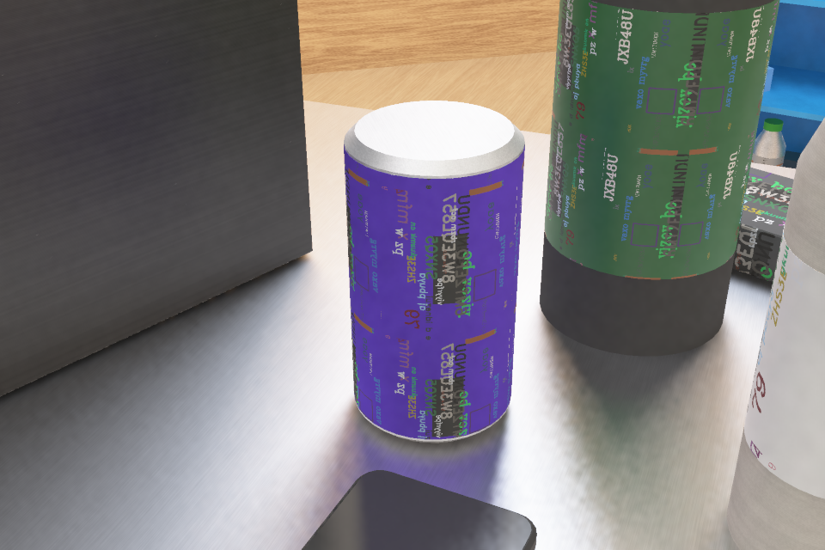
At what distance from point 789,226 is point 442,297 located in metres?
0.122

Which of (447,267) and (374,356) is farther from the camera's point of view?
(374,356)

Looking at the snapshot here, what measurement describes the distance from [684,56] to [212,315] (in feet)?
0.809

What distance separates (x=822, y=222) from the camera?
0.282 metres

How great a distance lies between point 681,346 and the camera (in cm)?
45.4

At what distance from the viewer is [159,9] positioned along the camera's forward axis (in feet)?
1.368

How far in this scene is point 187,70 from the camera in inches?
17.22

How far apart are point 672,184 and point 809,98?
1.375 meters

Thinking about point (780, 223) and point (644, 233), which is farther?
point (780, 223)

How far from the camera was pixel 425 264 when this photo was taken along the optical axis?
0.356 metres

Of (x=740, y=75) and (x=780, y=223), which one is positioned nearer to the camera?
(x=740, y=75)

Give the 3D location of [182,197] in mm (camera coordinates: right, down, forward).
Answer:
(-105, -35, 459)

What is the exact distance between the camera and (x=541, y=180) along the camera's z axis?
0.617 metres

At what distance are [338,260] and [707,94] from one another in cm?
21.7

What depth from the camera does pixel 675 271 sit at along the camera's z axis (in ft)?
1.417

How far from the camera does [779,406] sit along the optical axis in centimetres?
31.5

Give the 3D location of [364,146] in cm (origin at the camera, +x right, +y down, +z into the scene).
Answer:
(-1.7, -4.5, 35.2)
